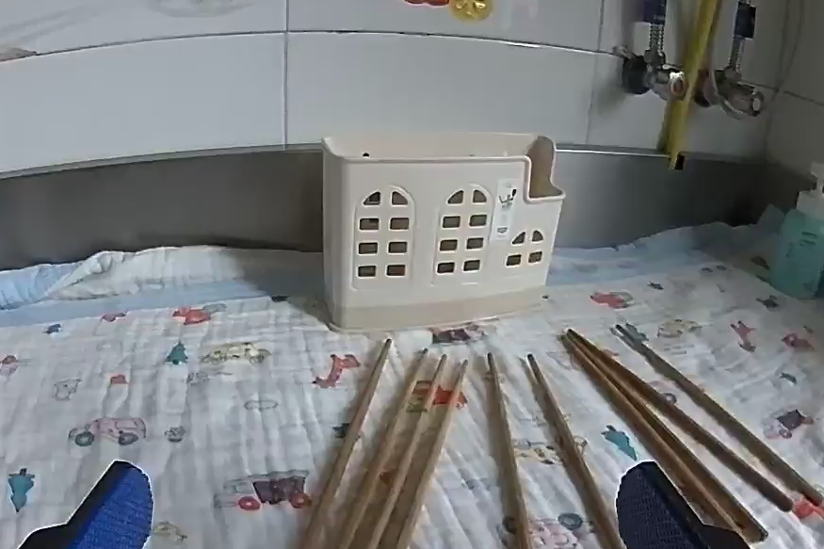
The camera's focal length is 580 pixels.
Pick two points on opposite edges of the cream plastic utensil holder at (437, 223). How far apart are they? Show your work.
Physical size ≈ 15.8 cm
Edges: (442, 133), (445, 324)
Size in the image = √((445 − 442)² + (324 − 133)²) = 191 px
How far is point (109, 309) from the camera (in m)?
0.464
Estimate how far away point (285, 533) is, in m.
0.283
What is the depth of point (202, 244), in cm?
52.6
